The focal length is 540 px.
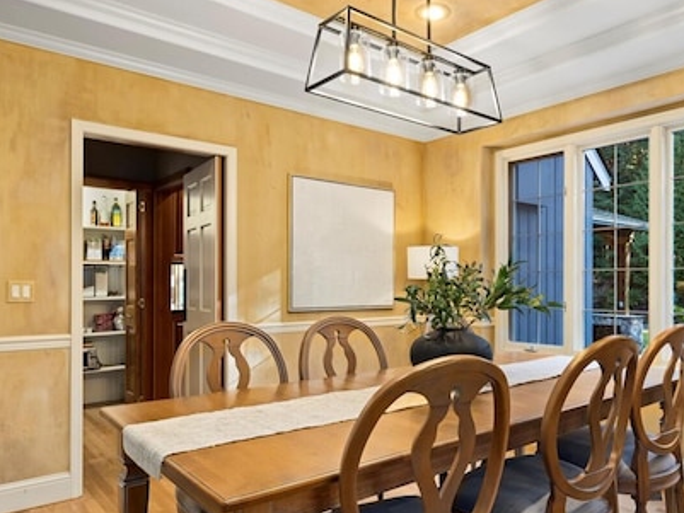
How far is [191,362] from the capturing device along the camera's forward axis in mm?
4338

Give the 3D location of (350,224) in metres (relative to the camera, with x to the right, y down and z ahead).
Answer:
(0.09, -0.25, 4.39)

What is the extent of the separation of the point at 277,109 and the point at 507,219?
1.99 meters

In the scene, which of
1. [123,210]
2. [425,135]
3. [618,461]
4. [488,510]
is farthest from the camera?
[123,210]

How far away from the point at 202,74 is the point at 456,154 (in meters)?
2.08

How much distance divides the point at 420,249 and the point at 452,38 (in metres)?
1.63

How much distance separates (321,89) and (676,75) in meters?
2.25

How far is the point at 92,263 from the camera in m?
5.73

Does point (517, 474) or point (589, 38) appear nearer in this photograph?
point (517, 474)

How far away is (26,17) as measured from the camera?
304 cm

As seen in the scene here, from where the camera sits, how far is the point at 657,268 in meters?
3.22

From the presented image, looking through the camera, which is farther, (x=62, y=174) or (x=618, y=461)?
(x=62, y=174)

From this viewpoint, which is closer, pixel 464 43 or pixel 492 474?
pixel 492 474

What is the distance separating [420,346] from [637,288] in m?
1.98

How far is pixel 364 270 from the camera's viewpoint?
14.6 ft

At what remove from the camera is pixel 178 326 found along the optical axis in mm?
5086

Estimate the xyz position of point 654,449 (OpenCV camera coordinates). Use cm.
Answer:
(120, 74, 188)

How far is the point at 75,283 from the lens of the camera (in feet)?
10.9

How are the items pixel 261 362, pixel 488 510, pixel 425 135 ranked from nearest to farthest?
pixel 488 510 → pixel 261 362 → pixel 425 135

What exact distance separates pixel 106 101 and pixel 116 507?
2305mm

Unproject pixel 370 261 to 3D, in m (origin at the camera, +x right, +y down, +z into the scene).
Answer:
(0.26, 0.05, 4.48)

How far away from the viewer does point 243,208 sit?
390cm

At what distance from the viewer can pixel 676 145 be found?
323 cm
